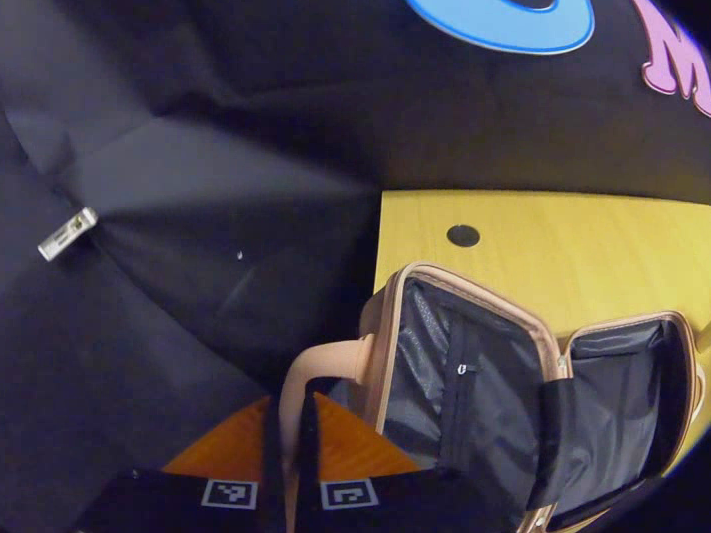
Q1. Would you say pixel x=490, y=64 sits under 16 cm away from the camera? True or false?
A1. false

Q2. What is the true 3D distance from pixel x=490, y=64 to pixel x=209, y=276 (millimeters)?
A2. 533 mm

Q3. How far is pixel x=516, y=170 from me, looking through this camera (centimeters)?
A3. 50.0 cm

